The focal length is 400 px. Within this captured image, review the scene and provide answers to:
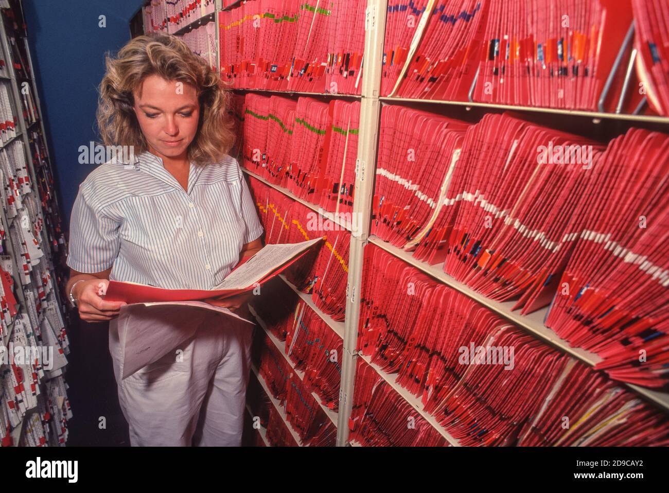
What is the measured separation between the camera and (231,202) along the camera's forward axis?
1.57m

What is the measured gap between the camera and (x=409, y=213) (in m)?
1.12

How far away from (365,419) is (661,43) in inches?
50.5

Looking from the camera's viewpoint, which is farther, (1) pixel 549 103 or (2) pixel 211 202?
(2) pixel 211 202

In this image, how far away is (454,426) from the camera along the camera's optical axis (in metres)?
1.07

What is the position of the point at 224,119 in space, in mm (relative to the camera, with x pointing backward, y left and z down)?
(-1593, 436, -503)

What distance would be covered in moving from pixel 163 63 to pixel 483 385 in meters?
1.34

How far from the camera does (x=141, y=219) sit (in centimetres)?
133

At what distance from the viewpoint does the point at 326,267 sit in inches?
58.9

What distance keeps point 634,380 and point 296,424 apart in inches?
57.7

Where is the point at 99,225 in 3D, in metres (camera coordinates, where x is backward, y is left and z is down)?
(-1.31, 0.76, -0.07)

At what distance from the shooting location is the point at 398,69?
105 cm

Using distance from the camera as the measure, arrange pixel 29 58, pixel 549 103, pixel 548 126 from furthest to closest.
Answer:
pixel 29 58, pixel 548 126, pixel 549 103

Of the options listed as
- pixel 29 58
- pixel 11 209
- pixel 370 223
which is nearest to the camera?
pixel 370 223

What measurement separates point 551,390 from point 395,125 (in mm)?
742

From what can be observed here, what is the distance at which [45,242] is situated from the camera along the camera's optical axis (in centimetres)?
285

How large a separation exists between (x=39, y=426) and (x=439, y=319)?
7.00 feet

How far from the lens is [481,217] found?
3.03 feet

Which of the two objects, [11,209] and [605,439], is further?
[11,209]

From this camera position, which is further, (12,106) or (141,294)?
(12,106)

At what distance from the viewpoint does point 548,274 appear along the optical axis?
2.68 feet

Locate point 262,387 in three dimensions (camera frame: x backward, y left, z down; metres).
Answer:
(-2.20, 0.39, 0.77)

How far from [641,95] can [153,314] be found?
1255 millimetres
